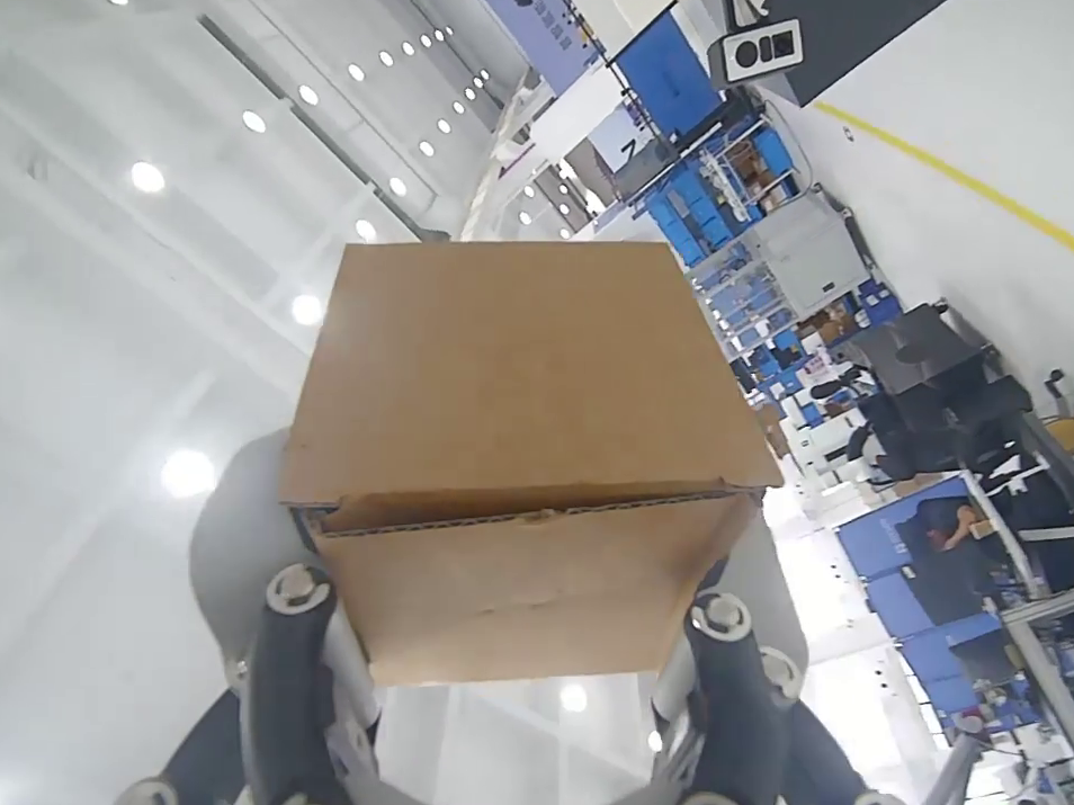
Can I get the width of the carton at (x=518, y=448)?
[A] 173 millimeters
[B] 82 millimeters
[B] 82 millimeters
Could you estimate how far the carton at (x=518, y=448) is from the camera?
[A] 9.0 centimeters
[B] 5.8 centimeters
[A] 9.0 centimeters
